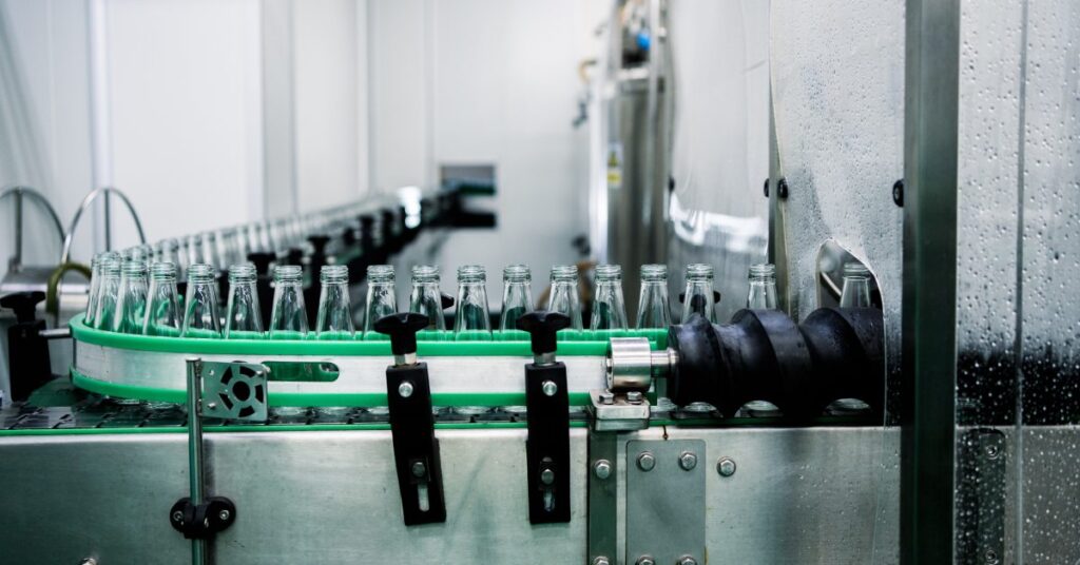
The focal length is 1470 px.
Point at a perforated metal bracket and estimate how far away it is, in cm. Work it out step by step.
Position in the image: (234, 390)
Edges: (203, 384), (266, 397)
Apparent span = √((266 − 203)² + (397 − 384)²) = 64 px
Real span ≈ 8.2 cm
Distance from the camera = focal length × real span ÷ apparent span = 1470 × 8.2 ÷ 64 = 188.3 cm
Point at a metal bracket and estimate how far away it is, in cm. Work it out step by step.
Position in the image: (415, 445)
Edges: (404, 365), (425, 523)
Apparent span = √((425 − 404)² + (523 − 365)²) = 159 px
Real span ≈ 19.7 cm
Distance from the camera = focal length × real span ÷ apparent span = 1470 × 19.7 ÷ 159 = 182.1 cm
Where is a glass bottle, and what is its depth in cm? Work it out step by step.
Position in the image: (107, 293)
Edges: (102, 329), (113, 256)
Apparent span = √((113 − 102)² + (329 − 256)²) = 74 px
Real span ≈ 10.3 cm
Distance from the camera = focal length × real span ÷ apparent span = 1470 × 10.3 ÷ 74 = 204.6 cm
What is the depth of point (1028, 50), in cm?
175.1
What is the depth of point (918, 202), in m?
1.72
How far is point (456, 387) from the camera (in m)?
1.89
